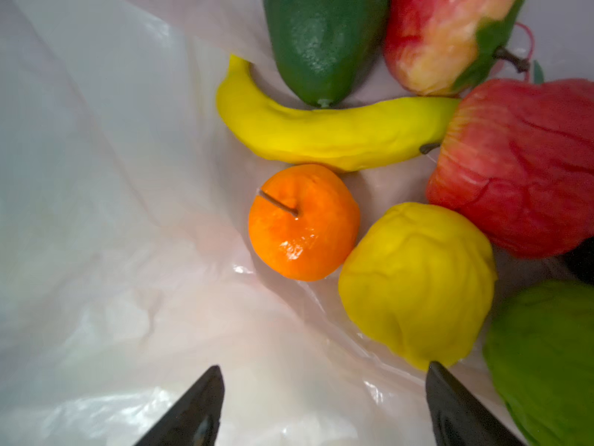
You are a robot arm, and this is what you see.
[request] Teleop check — nudging the hand 200 millimeters forward, would it still be short of the yellow banana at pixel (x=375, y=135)?
[a] Yes
[b] No
[reply] [b]
[request] Which way and how far, horizontally and vertically, to line the fingers up with the yellow banana?
[a] 31 millimeters to the left, then 70 millimeters up
[b] 31 millimeters to the right, then 70 millimeters down
[c] 31 millimeters to the right, then 70 millimeters up
[d] 31 millimeters to the left, then 70 millimeters down
[reply] [c]
[request] Going 21 millimeters along the direction the fingers point: short of the wrinkled red fruit still?
[a] Yes
[b] No
[reply] [a]
[request] gripper pushed 50 millimeters where it points... still short of the plastic bag at pixel (x=118, y=290)?
[a] No
[b] Yes
[reply] [b]
[request] The plastic bag at pixel (x=118, y=290) sideways from the fingers: how far?
[a] 159 millimeters to the left
[b] 159 millimeters to the right
[reply] [a]
[request] Where is the wrinkled red fruit left-right relative to the gripper fingers, and how far?
[a] 85 millimeters to the right
[b] 85 millimeters to the left
[reply] [a]
